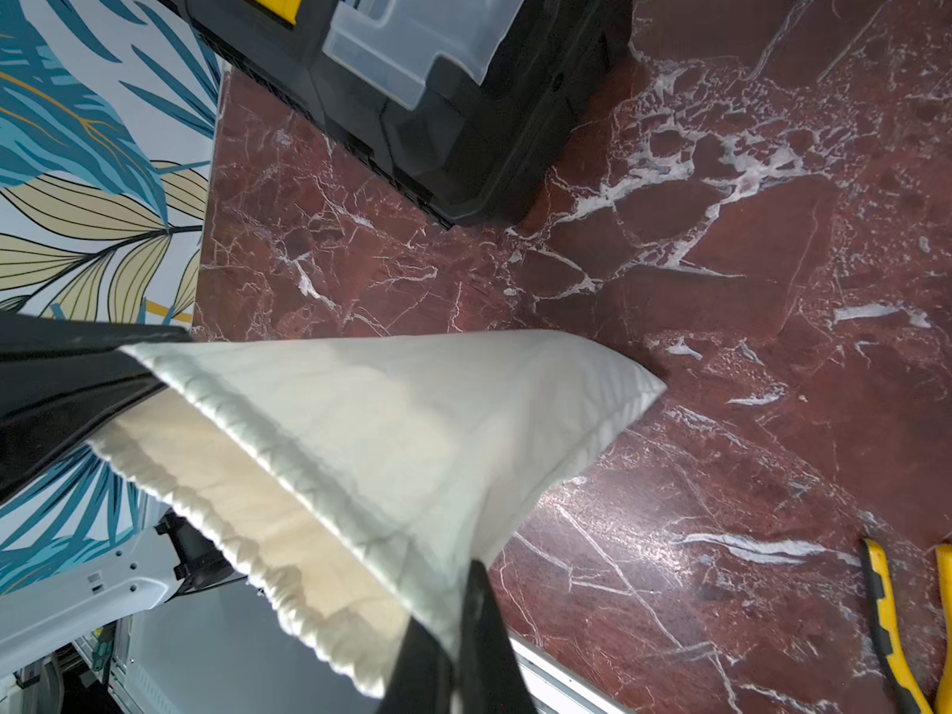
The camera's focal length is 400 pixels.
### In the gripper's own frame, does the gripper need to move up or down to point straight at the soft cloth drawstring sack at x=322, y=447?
up

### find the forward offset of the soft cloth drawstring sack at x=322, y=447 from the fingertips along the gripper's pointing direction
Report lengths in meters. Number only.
0.015

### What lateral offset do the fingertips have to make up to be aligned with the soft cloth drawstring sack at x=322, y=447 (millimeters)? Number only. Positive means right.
-33

